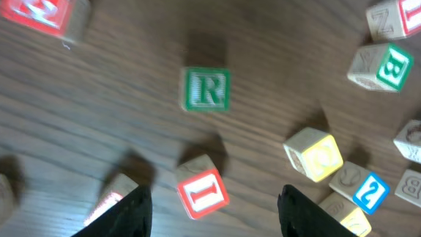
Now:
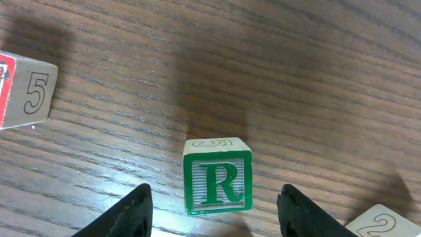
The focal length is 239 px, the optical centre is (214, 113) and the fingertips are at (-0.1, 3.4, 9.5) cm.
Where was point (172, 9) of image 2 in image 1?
out of view
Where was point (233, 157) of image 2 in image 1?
[219, 73]
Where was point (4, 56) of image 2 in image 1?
out of view
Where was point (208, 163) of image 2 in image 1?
[202, 75]
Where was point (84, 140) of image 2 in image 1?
[108, 62]
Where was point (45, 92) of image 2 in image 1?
[81, 19]
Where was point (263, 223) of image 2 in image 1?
[231, 135]
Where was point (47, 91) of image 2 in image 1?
[82, 18]
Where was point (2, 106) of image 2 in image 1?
[66, 22]
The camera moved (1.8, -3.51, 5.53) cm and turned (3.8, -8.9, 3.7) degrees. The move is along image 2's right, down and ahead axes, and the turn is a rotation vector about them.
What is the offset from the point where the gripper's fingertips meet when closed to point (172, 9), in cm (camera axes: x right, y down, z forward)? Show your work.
Match in image 1: out of view, so can't triangulate
Depth ~ 12.5 cm
Right of the camera = (x - centre x) * depth / focal length = (172 - 214) * 12.5 / 239 = -2.2 cm
Down from the camera = (y - centre y) * depth / focal length = (9 - 113) * 12.5 / 239 = -5.4 cm
Offset = (right, down, depth) - fingertips = (-2.2, -5.4, 12.5) - (-0.1, 3.4, 9.5) = (-2.1, -8.8, 3.0) cm
Between the fingers? no
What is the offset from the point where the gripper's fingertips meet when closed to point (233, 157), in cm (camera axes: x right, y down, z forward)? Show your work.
Match in image 1: (219, 73)
Lens distortion: small
Without the rotation = (219, 73) rotated by (-3.8, 8.9, -3.7) degrees = (254, 87)
Parallax in y = 87 - 157 = -70 px
Pixels from centre = 87 - 113 = -26 px
Depth = (focal length * move down - pixels from centre * move ahead) / parallax = (239 * (-3.51) - (-26) * 5.53) / (-70) = (-838.89 - (-143.78)) / (-70) = -695.11 / (-70) = 9.9 cm
Right of the camera = (x - centre x) * depth / focal length = (233 - 214) * 9.9 / 239 = 0.8 cm
Down from the camera = (y - centre y) * depth / focal length = (157 - 113) * 9.9 / 239 = 1.8 cm
Offset = (right, down, depth) - fingertips = (0.8, 1.8, 9.9) - (-0.1, 3.4, 9.5) = (0.9, -1.6, 0.4) cm
Between the fingers? maybe
